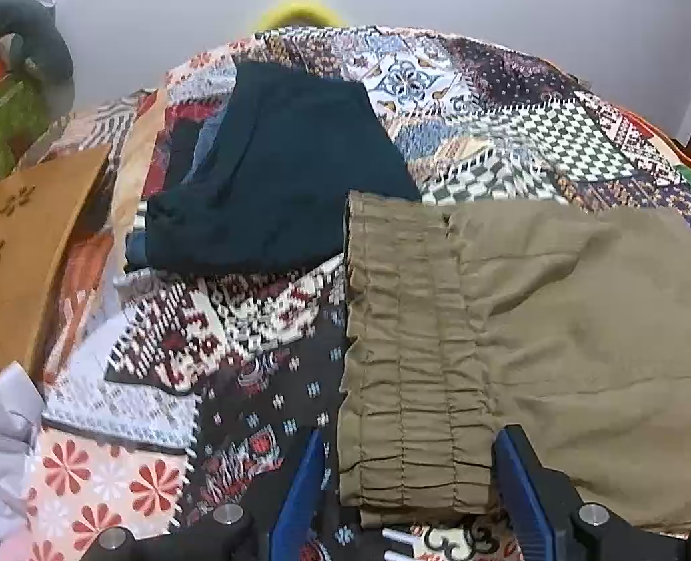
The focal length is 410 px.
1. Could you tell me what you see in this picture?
I see a khaki garment with a gathered elastic waistband and a dark teal folded garment on a multicoloured patchwork cover, with my gripper's black and blue fingers at the bottom and a pale wall behind.
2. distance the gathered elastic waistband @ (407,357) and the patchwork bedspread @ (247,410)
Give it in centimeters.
10.7 centimetres
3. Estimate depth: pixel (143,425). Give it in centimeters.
24.7 centimetres
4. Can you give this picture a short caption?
Folded clothes laid out on a colourful patchwork cover.
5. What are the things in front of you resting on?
A patchwork-patterned bedspread
